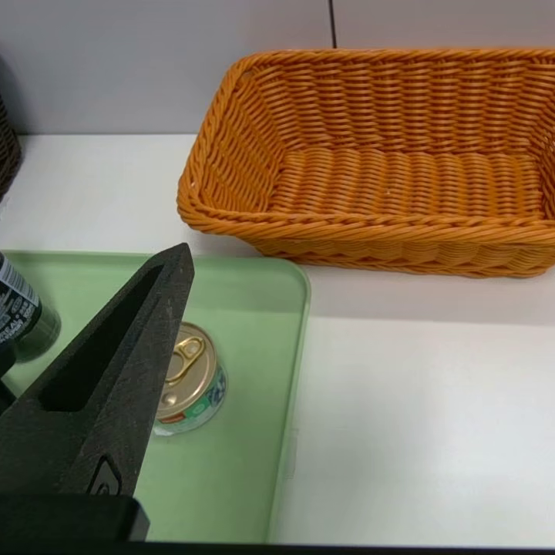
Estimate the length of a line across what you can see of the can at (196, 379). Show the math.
True size ≈ 6.3 cm
Edges: (183, 432), (209, 334)
Size in pixels = √((209 - 183)² + (432 - 334)²) = 101 px
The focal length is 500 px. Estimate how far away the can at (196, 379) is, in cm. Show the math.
Depth = focal length · true size / size in pixels = 500 · 6.3 / 101 = 31.2 cm
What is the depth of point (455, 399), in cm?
32.2
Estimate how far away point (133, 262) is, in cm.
40.4
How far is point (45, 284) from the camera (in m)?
0.406
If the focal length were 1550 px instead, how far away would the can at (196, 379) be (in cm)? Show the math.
Depth = focal length · true size / size in pixels = 1550 · 6.3 / 101 = 96.7 cm
